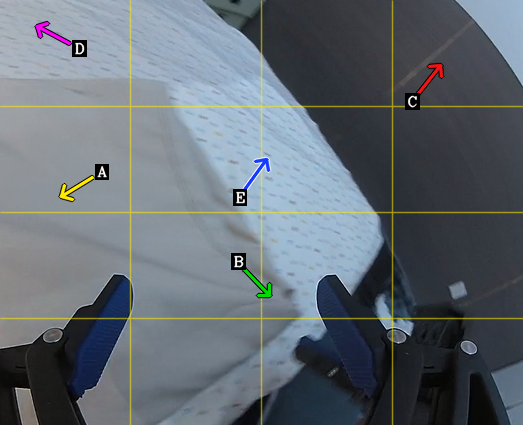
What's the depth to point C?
Estimated at 38.2 in.

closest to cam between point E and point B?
It looks like point B is nearer.

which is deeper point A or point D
Looks like point D.

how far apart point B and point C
I get 51.1 in.

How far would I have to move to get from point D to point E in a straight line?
Straight line: 18.5 in.

